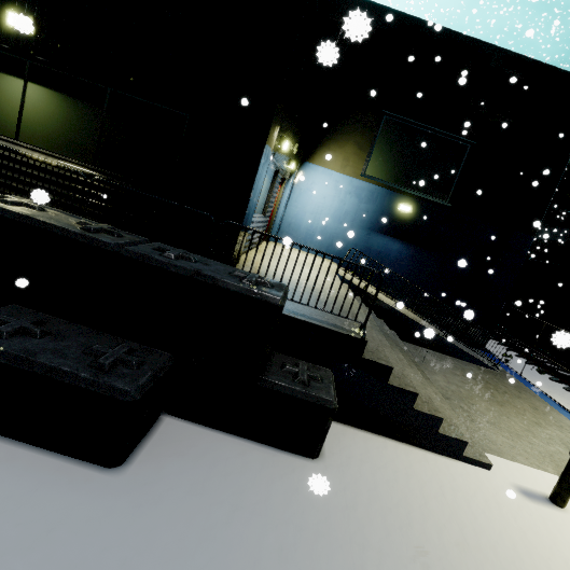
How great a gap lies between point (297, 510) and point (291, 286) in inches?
164

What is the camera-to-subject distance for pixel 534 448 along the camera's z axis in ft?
22.0

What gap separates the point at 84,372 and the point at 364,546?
3.11m

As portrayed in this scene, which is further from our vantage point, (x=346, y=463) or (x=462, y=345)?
(x=462, y=345)

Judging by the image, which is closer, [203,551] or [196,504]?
[203,551]

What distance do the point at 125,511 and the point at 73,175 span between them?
19.4 ft

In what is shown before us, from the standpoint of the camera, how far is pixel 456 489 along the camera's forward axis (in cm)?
451

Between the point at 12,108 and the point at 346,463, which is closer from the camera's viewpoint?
the point at 346,463

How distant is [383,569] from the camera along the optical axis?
3.13 meters

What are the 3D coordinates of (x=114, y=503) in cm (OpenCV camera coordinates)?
(-142, 184, 301)

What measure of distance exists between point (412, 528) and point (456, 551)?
1.53 feet

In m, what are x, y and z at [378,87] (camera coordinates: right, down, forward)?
(3.73, -7.78, 13.32)

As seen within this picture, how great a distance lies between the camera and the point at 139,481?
328 centimetres

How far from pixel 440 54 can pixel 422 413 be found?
13.1m

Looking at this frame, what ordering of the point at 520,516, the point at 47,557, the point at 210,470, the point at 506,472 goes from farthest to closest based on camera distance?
1. the point at 506,472
2. the point at 520,516
3. the point at 210,470
4. the point at 47,557

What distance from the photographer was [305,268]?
9921 millimetres

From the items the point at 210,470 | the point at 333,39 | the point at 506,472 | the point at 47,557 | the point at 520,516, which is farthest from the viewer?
the point at 333,39

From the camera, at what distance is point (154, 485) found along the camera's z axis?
3.28 meters

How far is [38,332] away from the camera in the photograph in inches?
142

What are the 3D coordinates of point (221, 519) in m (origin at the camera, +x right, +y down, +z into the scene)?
(-0.56, 2.10, 3.14)

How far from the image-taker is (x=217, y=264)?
4651 mm

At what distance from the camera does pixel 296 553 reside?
3.04 m

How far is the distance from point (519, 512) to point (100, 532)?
16.3ft
